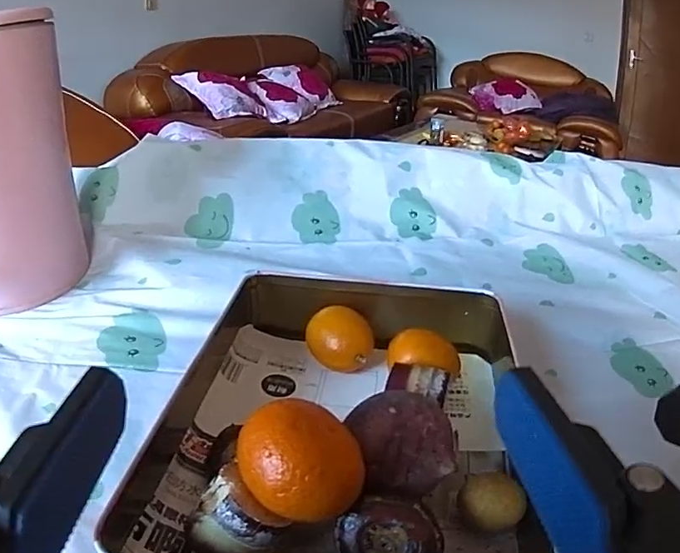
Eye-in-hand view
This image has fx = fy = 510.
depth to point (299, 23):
3.78 m
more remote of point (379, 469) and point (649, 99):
point (649, 99)
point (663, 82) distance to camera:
3.47 m
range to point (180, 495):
0.20 m
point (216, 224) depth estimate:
0.45 m
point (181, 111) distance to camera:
2.38 m
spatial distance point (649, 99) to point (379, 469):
4.58 m
